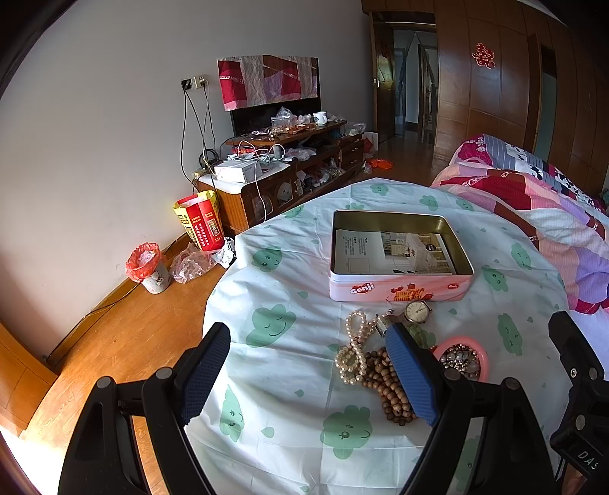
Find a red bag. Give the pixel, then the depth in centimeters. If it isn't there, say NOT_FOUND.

(199,224), 122.6 cm

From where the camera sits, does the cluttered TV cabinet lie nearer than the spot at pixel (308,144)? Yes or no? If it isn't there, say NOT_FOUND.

Yes

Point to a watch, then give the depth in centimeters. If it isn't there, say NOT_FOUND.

(417,310), 26.6 cm

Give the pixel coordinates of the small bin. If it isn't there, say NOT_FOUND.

(149,266)

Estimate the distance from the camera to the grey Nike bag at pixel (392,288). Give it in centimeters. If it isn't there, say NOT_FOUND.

NOT_FOUND

